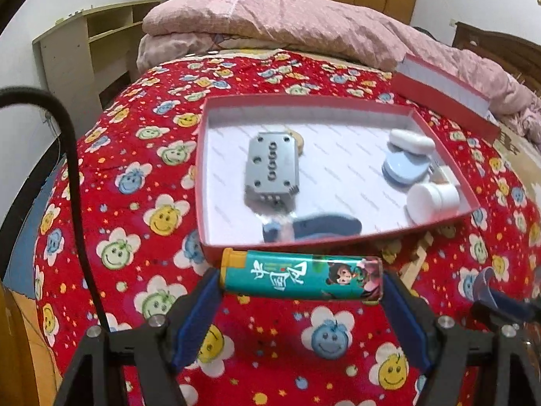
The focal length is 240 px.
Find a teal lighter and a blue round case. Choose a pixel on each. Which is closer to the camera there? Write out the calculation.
Teal lighter: at (302, 272), depth: about 10.9 cm
Blue round case: at (406, 170), depth: about 24.0 cm
Comparison: 10.9 < 24.0
Closer to the camera: teal lighter
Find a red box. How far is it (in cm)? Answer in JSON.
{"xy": [199, 176], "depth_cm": 17.1}
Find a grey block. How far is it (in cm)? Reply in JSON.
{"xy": [272, 168], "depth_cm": 19.4}
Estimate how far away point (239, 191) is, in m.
0.202
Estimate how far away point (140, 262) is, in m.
0.152
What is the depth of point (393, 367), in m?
0.141
